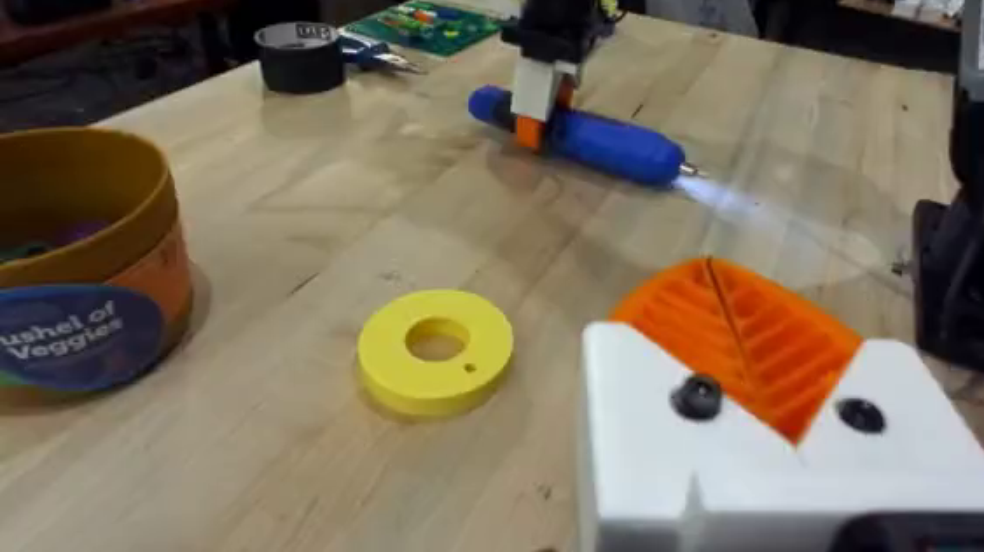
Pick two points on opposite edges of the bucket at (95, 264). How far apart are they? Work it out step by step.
Physical size ~ 15.2 cm
Edge pixels: (96, 130), (96, 390)
Apparent size = 390 - 130 = 260 px
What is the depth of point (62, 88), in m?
2.600
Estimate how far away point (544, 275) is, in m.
0.451
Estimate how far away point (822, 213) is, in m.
0.545
